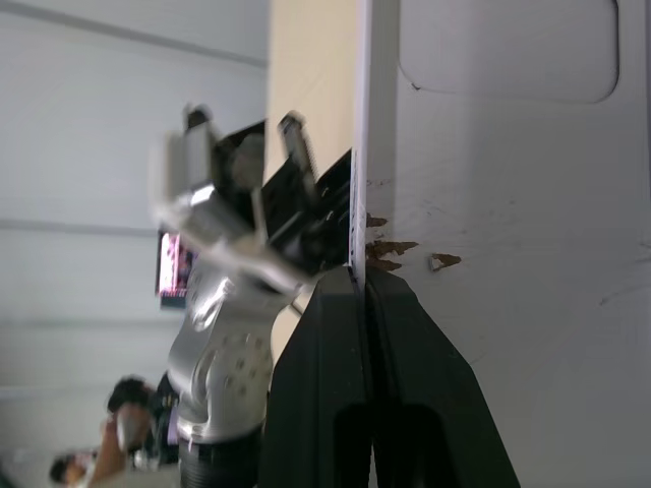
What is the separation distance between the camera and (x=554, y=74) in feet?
0.383

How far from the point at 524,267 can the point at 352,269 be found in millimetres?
52

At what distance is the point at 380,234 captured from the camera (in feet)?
0.345

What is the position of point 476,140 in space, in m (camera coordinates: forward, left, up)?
(0.110, -0.043, 0.028)

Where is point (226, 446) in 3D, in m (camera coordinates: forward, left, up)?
(0.249, 0.059, -0.127)

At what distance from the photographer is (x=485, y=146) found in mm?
110

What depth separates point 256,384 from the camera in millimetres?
256

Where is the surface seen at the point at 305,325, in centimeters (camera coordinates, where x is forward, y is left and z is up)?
(7.3, 0.3, -1.5)

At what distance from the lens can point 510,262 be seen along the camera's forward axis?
0.356ft

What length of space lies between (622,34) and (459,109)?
6.1 centimetres

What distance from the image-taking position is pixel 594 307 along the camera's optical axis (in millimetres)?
111

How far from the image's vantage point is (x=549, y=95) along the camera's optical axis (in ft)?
0.379

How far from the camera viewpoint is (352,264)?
9.3cm

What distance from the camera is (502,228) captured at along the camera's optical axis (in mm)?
109

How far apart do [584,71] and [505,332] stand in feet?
0.269

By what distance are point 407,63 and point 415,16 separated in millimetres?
14

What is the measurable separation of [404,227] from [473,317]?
0.031m
